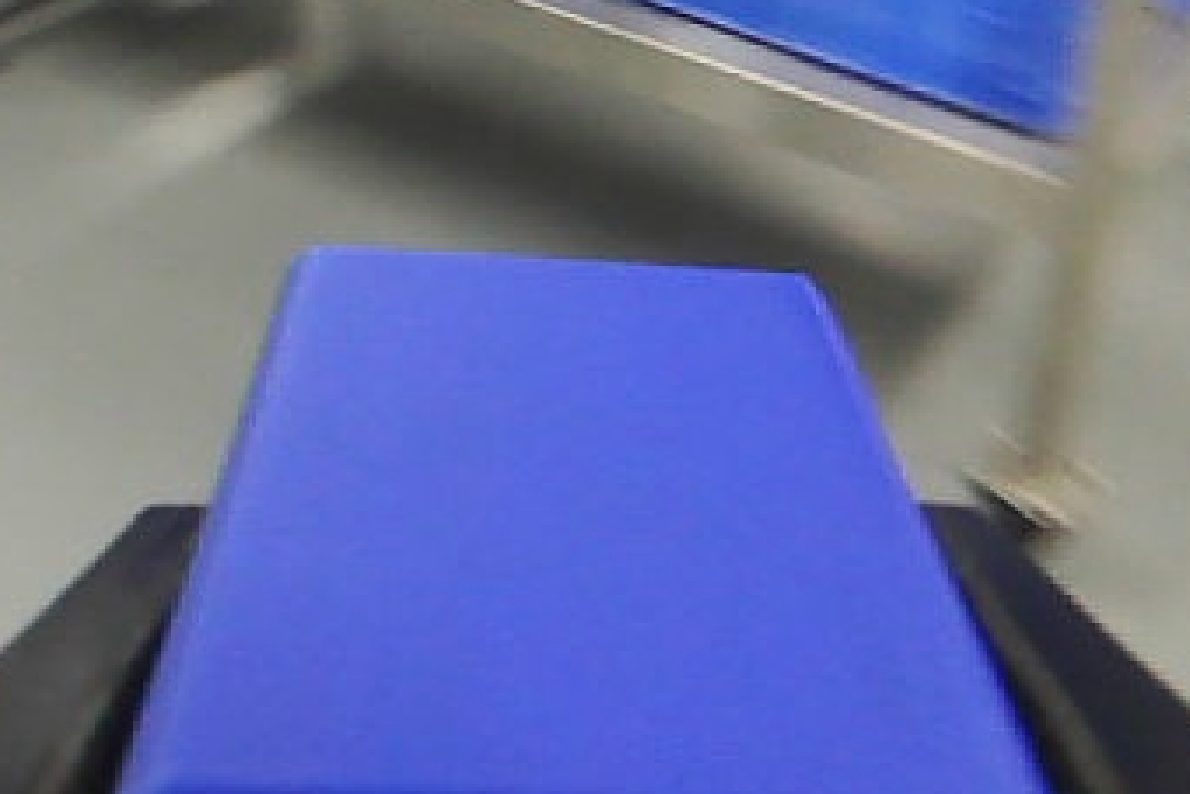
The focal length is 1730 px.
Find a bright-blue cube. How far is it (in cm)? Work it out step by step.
Pixel: (582, 757)
Endpoints: (159, 675), (992, 675)
Span in pixels = 992 - 159 = 833 px
True span ≈ 4.6 cm
Depth = focal length * true span / span in pixels = 1730 * 4.6 / 833 = 9.6 cm
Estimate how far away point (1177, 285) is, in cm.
180.7
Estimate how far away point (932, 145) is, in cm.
131.2
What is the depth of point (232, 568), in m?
0.102
